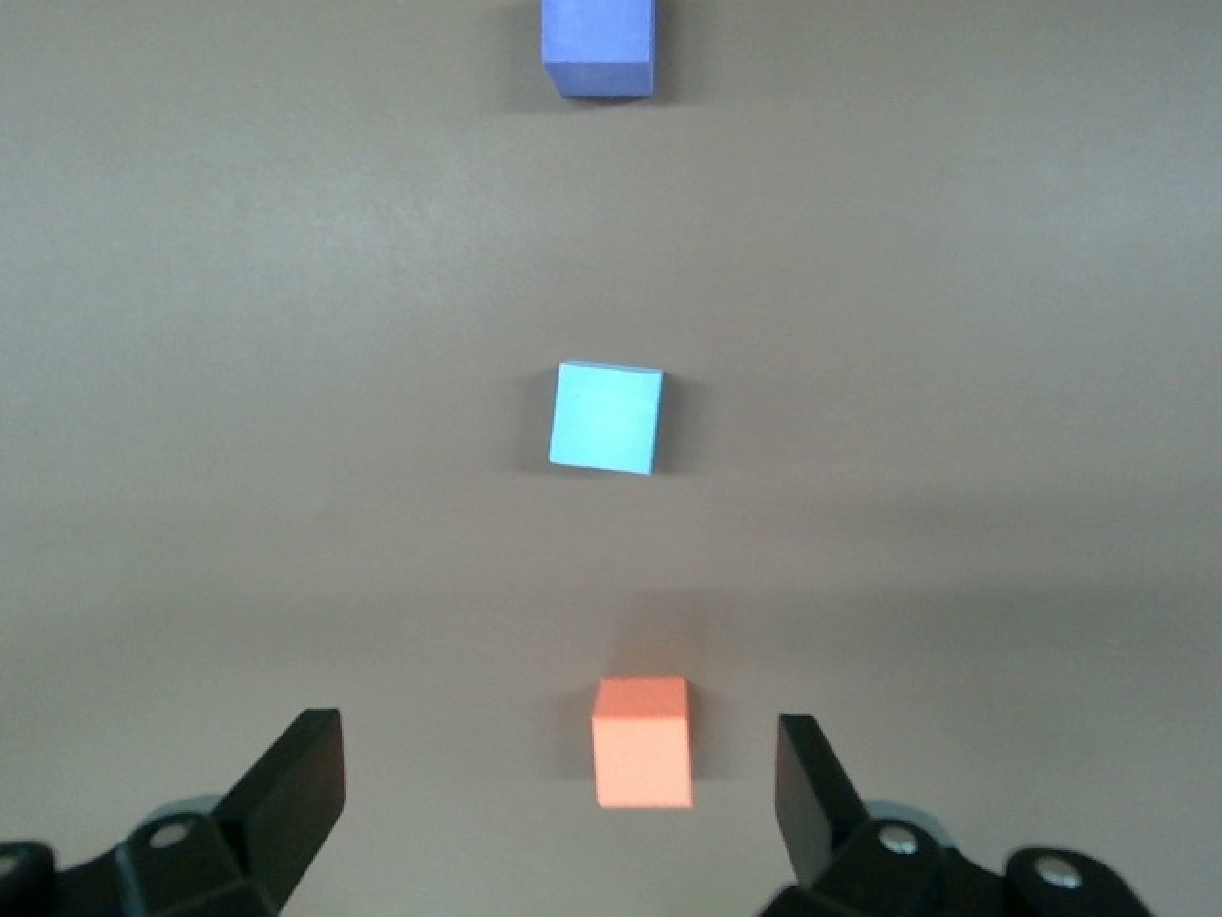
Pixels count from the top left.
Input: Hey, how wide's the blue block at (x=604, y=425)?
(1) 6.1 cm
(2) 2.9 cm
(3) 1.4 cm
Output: 1
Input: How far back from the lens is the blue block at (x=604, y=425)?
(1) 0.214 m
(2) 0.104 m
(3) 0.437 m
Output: 3
